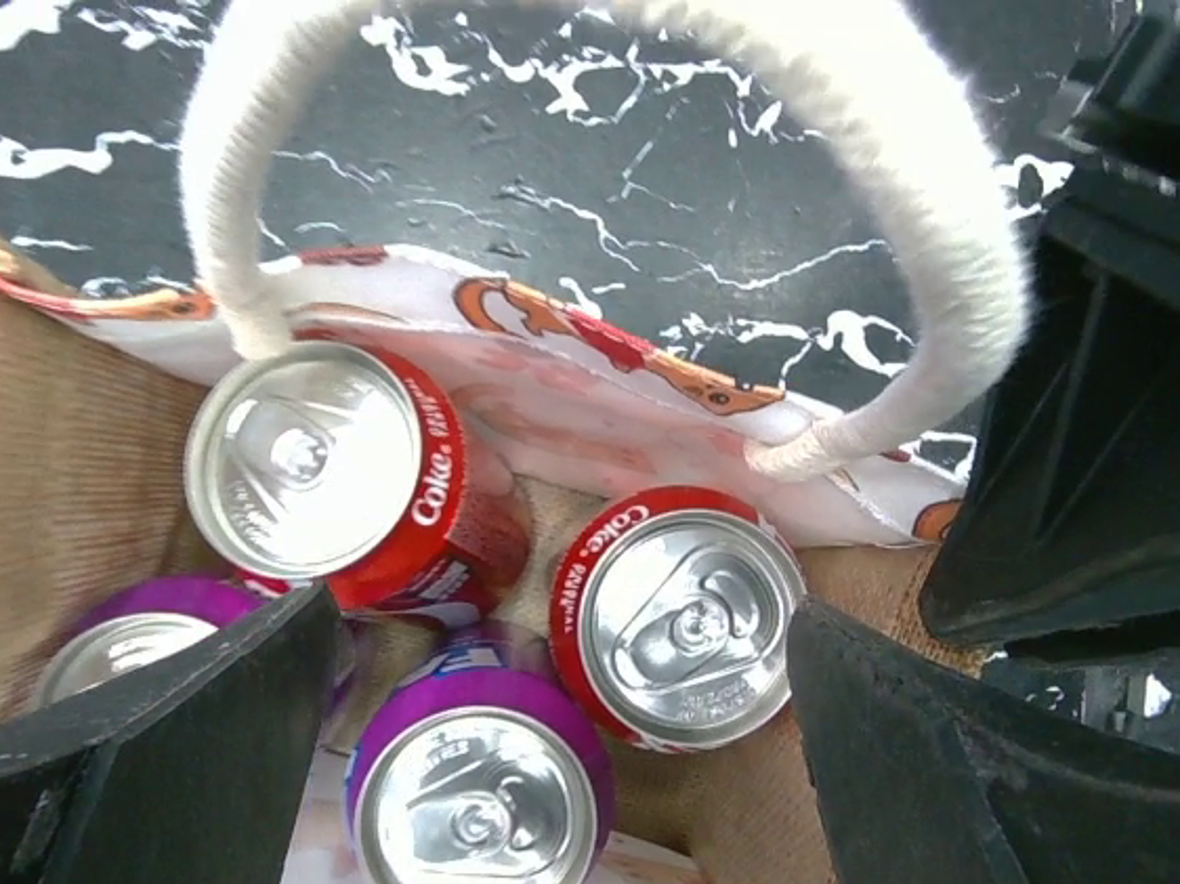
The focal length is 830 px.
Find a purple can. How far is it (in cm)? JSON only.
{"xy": [481, 777], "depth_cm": 18.4}
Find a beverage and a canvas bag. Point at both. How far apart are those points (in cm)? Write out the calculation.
Beverage: pixel (677, 588), depth ~ 18.6 cm
Canvas bag: pixel (70, 429), depth ~ 16.9 cm
Offset in the image plane ~ 13.2 cm
Depth offset = 18.6 - 16.9 = 1.7 cm
Straight-line distance = sqrt(offset in the image plane**2 + depth offset**2) = sqrt(13.2**2 + 1.7**2) = 13.3 cm
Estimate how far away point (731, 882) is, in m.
0.23
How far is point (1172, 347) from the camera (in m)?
0.11
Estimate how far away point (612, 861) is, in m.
0.26
